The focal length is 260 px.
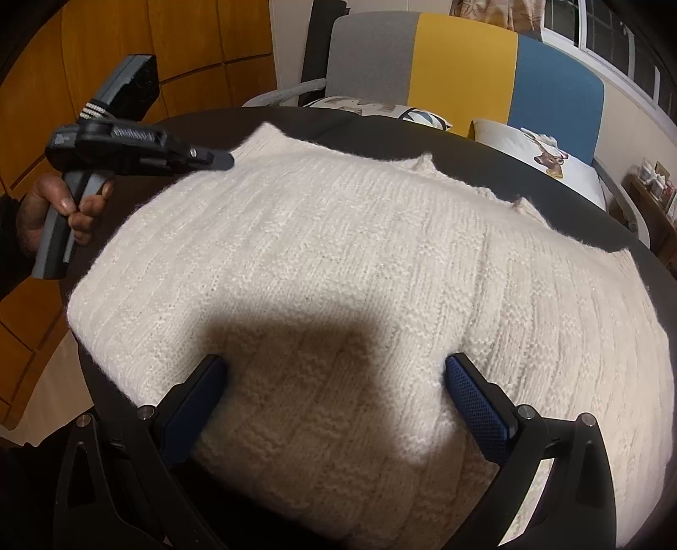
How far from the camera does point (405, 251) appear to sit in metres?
0.129

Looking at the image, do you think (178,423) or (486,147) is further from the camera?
(486,147)

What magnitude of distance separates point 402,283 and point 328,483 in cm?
9.3

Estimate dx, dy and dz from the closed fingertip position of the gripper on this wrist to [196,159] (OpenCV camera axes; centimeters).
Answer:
(-11.3, -13.7, 4.5)

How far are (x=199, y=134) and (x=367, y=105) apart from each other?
1.865ft

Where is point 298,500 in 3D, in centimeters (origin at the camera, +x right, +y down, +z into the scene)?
(-1.3, 8.0, 7.0)

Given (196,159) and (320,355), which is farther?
(196,159)

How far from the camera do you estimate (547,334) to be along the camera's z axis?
0.098m

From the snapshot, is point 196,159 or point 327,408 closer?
point 327,408

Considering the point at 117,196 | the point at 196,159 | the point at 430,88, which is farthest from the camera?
the point at 430,88

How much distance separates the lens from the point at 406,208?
0.147 meters

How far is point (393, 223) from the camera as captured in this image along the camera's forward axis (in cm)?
14.1

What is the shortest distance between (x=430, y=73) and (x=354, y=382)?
1028 millimetres

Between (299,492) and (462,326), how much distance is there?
9.8cm

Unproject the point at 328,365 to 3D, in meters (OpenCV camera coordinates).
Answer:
(-0.002, 0.034, 0.104)

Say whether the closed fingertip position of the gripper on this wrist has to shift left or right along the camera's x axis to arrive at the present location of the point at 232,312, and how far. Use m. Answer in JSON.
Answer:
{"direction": "left", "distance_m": 0.050}

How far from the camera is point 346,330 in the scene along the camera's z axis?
11.0 cm

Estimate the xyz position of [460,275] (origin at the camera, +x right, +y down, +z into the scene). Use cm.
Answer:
(6.4, -0.4, 12.0)

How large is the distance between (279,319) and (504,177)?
12.60 inches

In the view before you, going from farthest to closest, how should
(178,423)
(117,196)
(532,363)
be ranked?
1. (117,196)
2. (532,363)
3. (178,423)

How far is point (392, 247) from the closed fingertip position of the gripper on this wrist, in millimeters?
62

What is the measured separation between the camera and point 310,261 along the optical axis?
129 mm

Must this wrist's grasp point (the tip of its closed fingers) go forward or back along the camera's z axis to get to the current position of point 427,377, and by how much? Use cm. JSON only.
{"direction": "back", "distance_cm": 3.1}

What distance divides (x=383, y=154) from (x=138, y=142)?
0.858ft

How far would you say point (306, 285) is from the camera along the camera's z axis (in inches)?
4.82

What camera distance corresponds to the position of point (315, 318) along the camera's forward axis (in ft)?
0.374

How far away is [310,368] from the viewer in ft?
0.342
